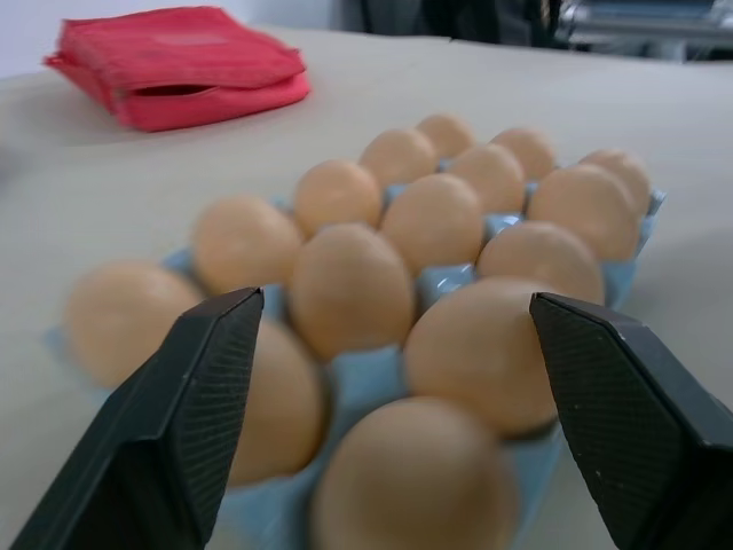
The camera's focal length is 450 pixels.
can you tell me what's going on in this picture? two dark gripper fingers are reaching over a bunch of brown eggs, with a red fabric pouch-like thing in the background.
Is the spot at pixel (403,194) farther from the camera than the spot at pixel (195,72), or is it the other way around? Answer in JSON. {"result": "spot at pixel (195,72)"}
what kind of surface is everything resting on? a pale, smooth tabletop
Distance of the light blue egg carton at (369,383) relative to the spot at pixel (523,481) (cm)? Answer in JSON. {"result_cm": 4.1}
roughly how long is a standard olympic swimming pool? 50 metres
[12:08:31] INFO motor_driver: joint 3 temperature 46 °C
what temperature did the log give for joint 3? the log says joint 3 was at 46 °C.
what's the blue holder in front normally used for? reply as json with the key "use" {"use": "holding and protecting eggs"}
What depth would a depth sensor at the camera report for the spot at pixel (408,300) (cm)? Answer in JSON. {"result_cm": 13.1}
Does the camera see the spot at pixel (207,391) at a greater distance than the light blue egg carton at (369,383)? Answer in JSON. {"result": false}
